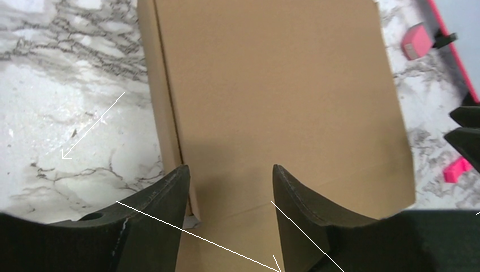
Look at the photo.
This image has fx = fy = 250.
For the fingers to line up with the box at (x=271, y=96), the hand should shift 0.032 m to the right.
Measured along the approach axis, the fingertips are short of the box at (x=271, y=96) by 0.075 m.
